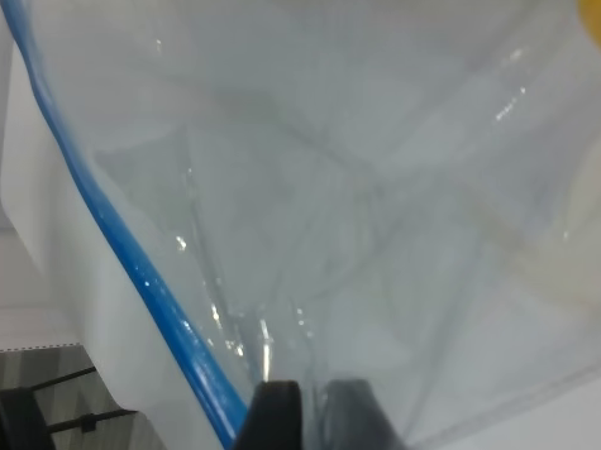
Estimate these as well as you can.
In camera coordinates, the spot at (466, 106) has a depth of 0.30 metres.
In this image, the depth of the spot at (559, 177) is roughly 0.27 metres.
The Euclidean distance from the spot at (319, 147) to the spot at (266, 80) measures 0.06 metres.
